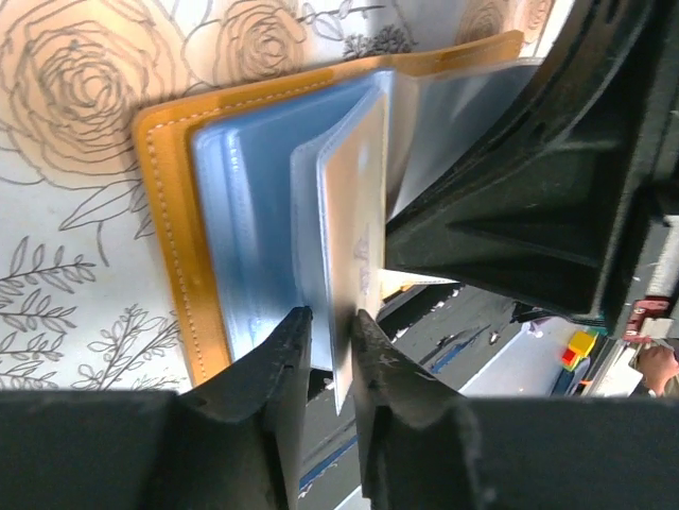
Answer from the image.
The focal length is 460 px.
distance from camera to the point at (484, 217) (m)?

0.152

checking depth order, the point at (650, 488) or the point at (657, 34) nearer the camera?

point at (650, 488)

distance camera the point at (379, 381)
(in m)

0.085

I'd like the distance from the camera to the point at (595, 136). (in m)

0.115

